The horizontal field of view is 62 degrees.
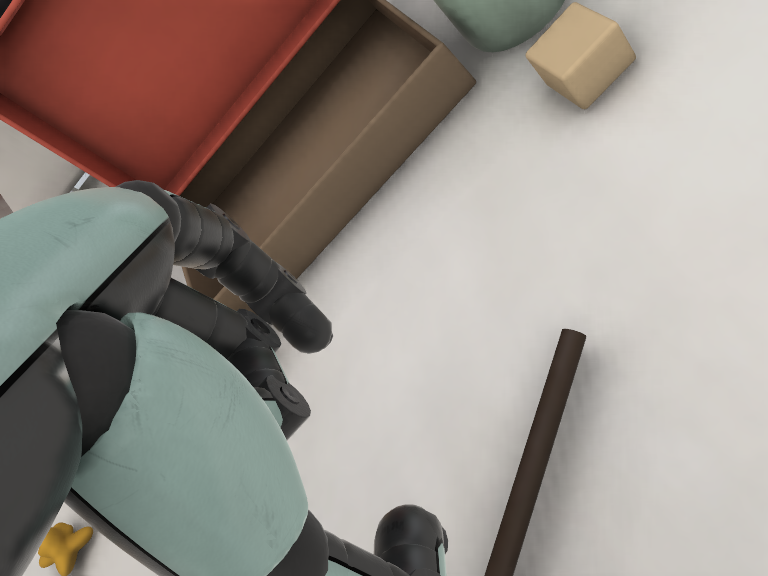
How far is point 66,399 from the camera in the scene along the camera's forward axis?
0.220 ft

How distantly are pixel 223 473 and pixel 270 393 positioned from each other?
2.07 inches

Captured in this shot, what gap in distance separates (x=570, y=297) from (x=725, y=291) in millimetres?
50

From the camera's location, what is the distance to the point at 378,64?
0.359m

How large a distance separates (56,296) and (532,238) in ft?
0.658

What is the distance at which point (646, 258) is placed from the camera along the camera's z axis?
216 mm

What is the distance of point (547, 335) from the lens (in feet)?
0.750

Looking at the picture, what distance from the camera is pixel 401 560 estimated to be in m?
0.110

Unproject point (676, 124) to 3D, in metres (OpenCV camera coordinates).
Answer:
(0.104, -0.058, 0.228)

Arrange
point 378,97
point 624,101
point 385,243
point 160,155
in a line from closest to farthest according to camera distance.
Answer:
point 624,101 → point 385,243 → point 378,97 → point 160,155

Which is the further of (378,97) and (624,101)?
(378,97)

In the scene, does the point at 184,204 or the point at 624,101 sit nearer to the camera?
the point at 184,204

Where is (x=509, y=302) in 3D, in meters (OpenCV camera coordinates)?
(0.048, 0.006, 0.244)

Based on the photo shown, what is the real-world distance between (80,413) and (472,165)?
237mm

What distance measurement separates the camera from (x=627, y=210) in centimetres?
22.7

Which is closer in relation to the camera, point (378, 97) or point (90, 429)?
point (90, 429)

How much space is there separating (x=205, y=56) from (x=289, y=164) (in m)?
0.078

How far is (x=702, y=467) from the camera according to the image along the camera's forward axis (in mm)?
181

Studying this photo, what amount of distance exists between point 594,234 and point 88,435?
197 mm

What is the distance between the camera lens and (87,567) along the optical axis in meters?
0.356

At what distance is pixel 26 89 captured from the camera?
35.5 centimetres

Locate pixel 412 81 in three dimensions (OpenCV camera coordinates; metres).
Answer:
(0.013, -0.094, 0.290)

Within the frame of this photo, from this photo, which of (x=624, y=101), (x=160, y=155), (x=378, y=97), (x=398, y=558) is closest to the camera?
(x=398, y=558)
